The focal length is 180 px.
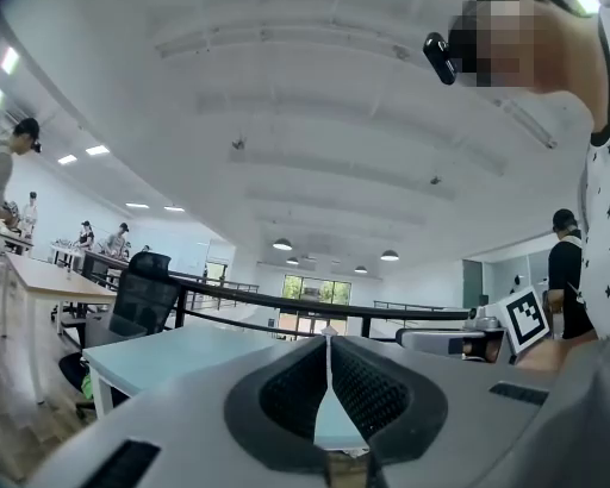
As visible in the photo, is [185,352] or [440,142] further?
[440,142]

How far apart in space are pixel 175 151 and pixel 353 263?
6252mm

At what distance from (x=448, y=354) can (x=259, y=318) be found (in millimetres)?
8655

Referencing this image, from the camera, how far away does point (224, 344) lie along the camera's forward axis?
0.811 meters

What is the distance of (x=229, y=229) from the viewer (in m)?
4.713

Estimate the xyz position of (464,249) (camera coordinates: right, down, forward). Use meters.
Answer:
(3.893, 0.109, 3.454)

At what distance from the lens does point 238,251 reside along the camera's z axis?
5.799 meters

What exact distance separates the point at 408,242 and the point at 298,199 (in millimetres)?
4014

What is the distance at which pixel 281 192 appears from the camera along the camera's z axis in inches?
191.31

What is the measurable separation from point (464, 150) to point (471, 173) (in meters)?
0.726

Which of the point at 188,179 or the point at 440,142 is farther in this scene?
the point at 188,179

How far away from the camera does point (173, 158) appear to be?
235.2 cm

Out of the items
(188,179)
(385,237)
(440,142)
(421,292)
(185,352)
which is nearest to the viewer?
(185,352)

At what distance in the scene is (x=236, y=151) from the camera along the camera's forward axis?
11.621ft

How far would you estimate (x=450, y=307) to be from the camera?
3481mm

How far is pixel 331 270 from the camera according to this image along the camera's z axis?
6669 millimetres

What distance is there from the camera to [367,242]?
22.372ft

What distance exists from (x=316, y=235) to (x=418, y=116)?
5316 mm

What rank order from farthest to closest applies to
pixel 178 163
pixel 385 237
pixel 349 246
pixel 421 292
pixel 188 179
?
1. pixel 349 246
2. pixel 385 237
3. pixel 421 292
4. pixel 188 179
5. pixel 178 163

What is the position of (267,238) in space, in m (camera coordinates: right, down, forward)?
(-1.544, -0.223, 7.379)

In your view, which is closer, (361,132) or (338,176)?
(361,132)

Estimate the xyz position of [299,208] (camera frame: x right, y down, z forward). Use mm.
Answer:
(-166, -1043, 5293)

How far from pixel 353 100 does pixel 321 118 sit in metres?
0.513
